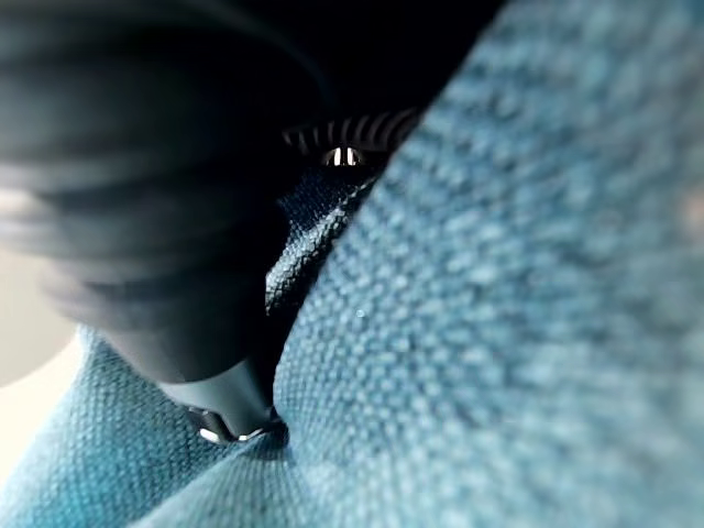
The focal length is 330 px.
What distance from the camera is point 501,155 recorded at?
3.3 cm

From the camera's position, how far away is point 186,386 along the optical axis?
0.061m

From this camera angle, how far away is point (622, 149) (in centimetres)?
2.7

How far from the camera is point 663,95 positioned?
0.025 meters

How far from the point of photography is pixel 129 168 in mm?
36

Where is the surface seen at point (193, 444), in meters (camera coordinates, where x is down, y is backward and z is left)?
(0.040, -0.081, 0.036)

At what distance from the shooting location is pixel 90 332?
0.091 meters

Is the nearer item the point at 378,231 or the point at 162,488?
the point at 378,231

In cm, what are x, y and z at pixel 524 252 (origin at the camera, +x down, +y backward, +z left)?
(-0.2, -3.2, -1.7)

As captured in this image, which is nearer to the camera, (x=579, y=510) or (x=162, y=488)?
(x=579, y=510)

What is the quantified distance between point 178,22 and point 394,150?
5.7 centimetres

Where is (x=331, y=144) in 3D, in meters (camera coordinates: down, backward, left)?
(-0.036, -0.089, 0.003)

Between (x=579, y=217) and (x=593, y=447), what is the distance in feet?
0.063

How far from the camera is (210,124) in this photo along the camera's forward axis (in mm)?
37

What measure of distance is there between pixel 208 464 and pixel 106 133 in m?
0.074

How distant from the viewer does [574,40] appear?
2.7 cm

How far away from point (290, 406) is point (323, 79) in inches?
2.07

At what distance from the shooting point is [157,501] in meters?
0.075

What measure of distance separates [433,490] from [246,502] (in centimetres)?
4.4
